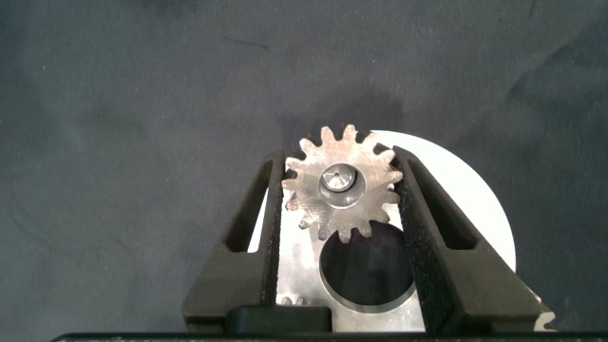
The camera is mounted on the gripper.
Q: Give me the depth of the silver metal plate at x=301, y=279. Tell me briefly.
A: Maybe 0.156 m.
